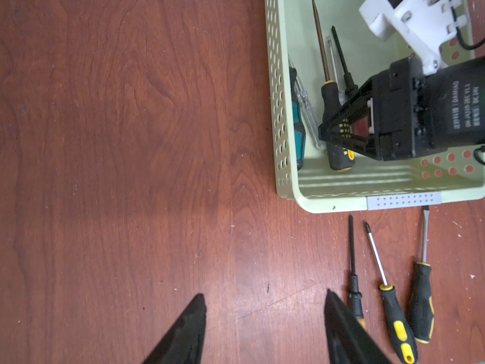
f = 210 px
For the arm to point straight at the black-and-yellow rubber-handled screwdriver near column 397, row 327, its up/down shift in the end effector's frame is 16.9cm down.
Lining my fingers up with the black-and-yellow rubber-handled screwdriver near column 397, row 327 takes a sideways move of 14.9cm right.
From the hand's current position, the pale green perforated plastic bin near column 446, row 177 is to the right.
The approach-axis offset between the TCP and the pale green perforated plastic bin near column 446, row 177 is 15.3cm.
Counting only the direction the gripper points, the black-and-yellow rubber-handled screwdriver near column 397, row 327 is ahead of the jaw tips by 8.3cm.
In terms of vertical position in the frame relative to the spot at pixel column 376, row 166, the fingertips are further down.
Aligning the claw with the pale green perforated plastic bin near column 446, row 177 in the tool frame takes 20.3cm right and 2.4cm down.
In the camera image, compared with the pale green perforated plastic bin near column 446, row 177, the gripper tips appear lower.
